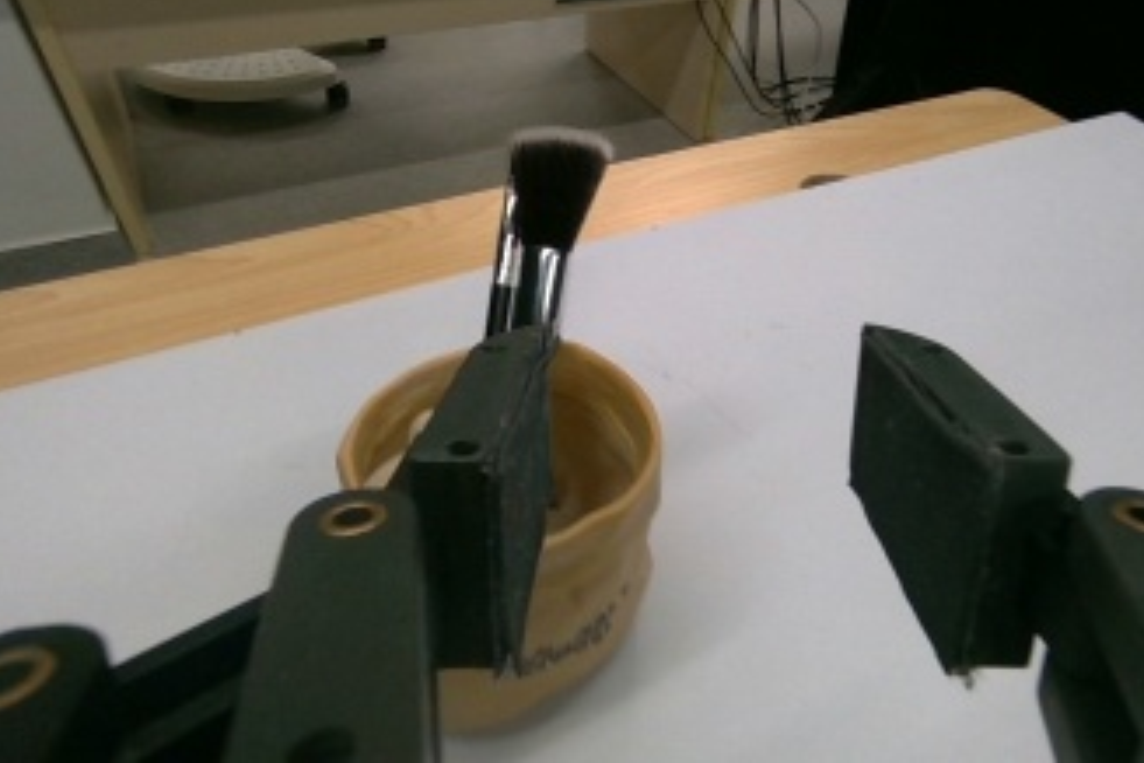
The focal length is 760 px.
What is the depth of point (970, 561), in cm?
7.5
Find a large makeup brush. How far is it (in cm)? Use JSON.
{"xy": [561, 159], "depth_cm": 19.5}
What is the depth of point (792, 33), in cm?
185.9
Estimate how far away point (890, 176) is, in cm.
45.1
